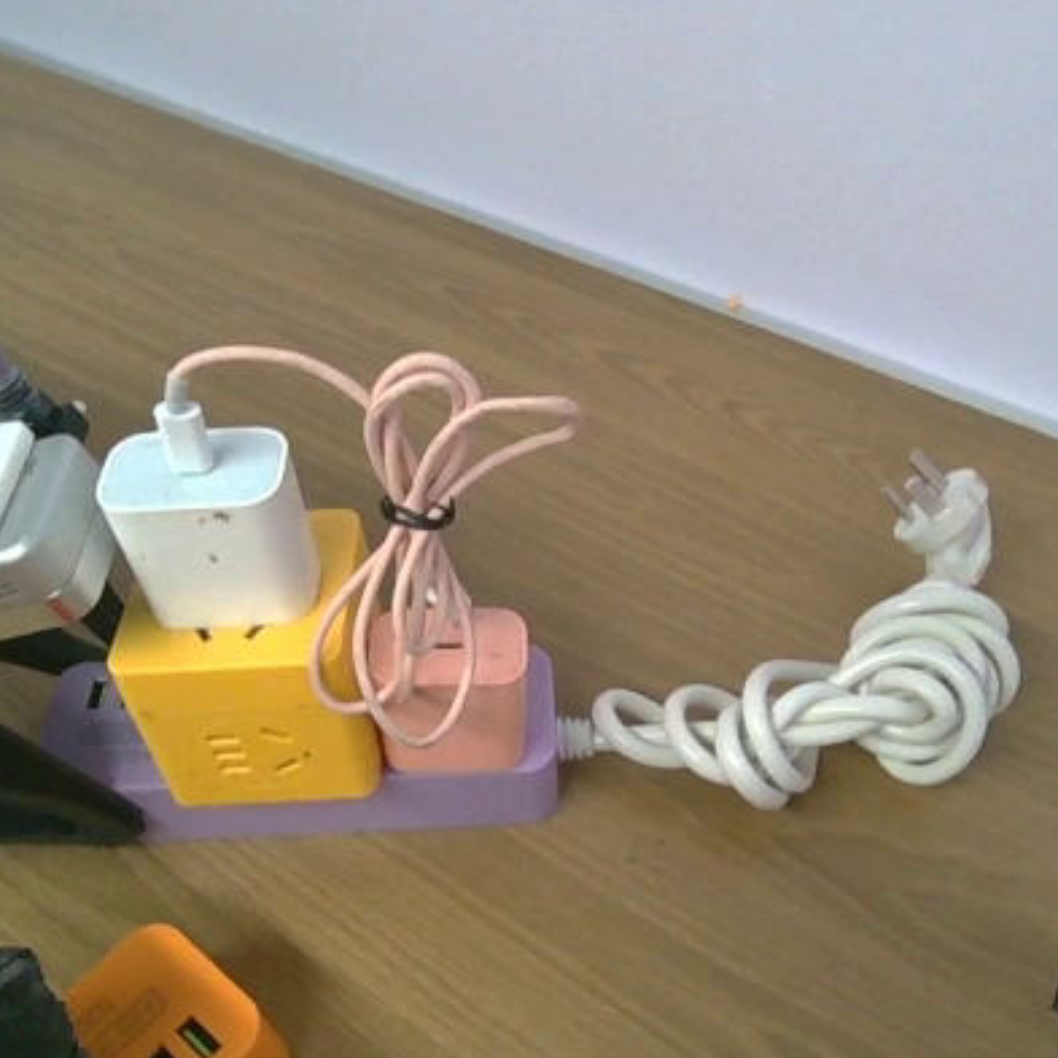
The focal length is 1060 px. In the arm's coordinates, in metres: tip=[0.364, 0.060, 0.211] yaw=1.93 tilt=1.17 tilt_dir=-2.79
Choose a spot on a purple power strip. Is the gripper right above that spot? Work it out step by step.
Purple power strip: at (87, 730)
Spot straight below the gripper: below the image
Error right in the image ≈ -0.143 m
Error up in the image ≈ 0.149 m
Image right, in the arm's axes = (cos(yaw), sin(yaw)) = (cos(1.93), sin(1.93)) = (-0.352, 0.936)
Image up, in the arm's axes = (-sin(yaw), cos(yaw)) = (-0.936, -0.352)
Move = error right × image right + error up × image up = -0.143 × (-0.352, 0.936) + 0.149 × (-0.936, -0.352) = (-0.089, -0.186) m
Goal = tip + move = (0.364, 0.060) + (-0.089, -0.186) = (0.275, -0.126) m
Distance to move = √((-0.089)² + (-0.186)²) = 0.206 m
Lined up (within 0.02 m)? 0.206 ≥ 0.02, so no
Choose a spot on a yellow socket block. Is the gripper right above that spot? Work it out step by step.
Yellow socket block: at (238, 730)
Spot straight below the gripper: below the image
Error right in the image ≈ -0.083 m
Error up in the image ≈ 0.123 m
Image right, in the arm's axes = (cos(yaw), sin(yaw)) = (cos(1.93), sin(1.93)) = (-0.352, 0.936)
Image up, in the arm's axes = (-sin(yaw), cos(yaw)) = (-0.936, -0.352)
Move = error right × image right + error up × image up = -0.083 × (-0.352, 0.936) + 0.123 × (-0.936, -0.352) = (-0.086, -0.121) m
Goal = tip + move = (0.364, 0.060) + (-0.086, -0.121) = (0.278, -0.061) m
Distance to move = √((-0.086)² + (-0.121)²) = 0.148 m
Lined up (within 0.02 m)? 0.148 ≥ 0.02, so no
